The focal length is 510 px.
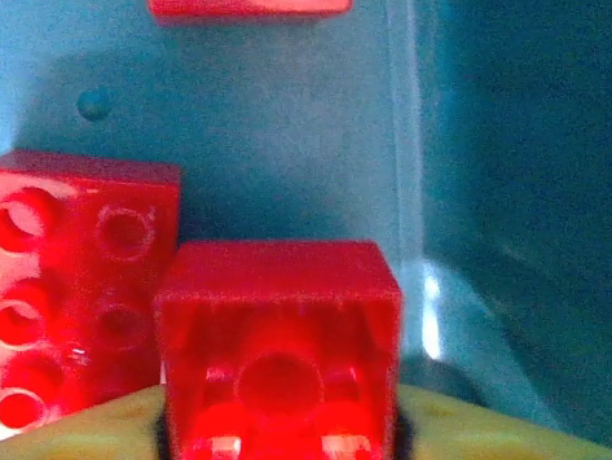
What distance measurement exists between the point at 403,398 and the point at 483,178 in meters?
0.045

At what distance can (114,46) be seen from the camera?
0.089 meters

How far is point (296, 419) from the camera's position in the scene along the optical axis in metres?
0.071

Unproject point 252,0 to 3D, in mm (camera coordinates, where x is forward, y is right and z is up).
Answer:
(75, -8, 34)

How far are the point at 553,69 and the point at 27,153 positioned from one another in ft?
0.296

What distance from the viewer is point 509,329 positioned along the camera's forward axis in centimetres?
10.4

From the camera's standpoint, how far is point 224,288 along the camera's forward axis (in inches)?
2.69

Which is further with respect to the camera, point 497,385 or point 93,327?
point 497,385

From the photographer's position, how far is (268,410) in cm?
7.1

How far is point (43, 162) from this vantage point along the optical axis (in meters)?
0.084

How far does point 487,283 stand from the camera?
0.349 feet

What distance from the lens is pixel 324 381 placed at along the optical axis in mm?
72

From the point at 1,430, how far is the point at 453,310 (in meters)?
0.091

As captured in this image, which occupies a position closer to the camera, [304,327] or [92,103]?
[304,327]

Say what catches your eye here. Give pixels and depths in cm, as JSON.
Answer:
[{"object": "held red brick", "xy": [276, 359], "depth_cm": 6.9}, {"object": "six-stud red brick", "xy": [73, 288], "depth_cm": 8.2}]

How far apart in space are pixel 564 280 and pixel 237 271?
5.5 cm

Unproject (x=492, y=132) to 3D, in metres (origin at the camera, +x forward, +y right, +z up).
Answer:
(0.096, 0.035, 0.018)
